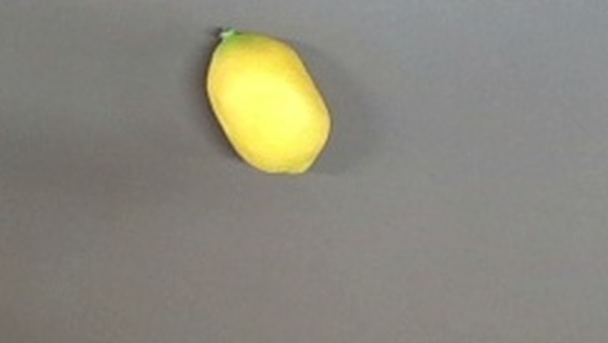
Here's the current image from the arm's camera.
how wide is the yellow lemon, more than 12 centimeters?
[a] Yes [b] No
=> b
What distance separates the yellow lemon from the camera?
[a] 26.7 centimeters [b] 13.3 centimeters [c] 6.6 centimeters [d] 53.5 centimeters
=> d
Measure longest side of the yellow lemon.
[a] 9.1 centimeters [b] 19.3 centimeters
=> a
